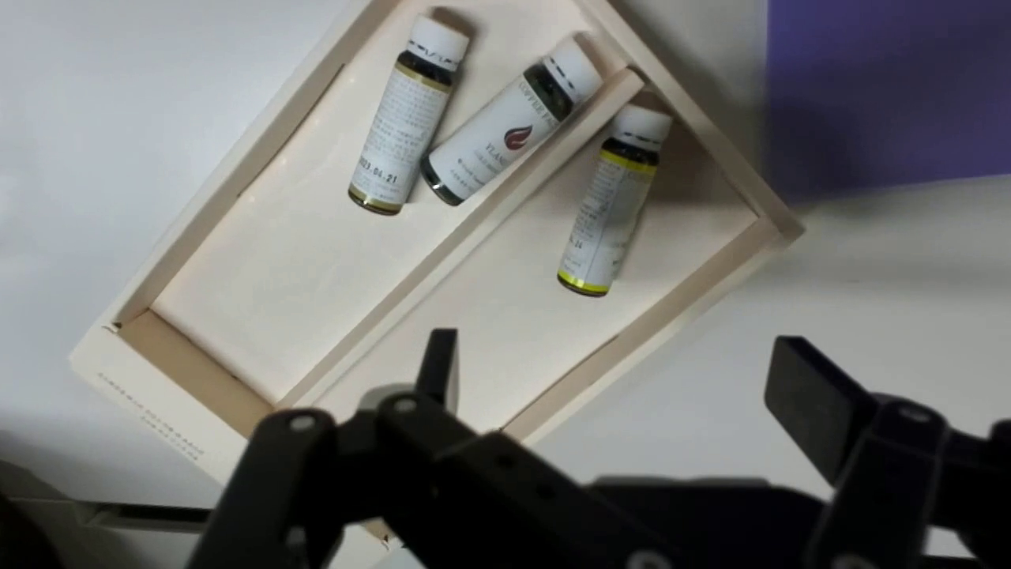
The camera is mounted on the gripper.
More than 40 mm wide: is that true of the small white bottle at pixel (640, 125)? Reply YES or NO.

NO

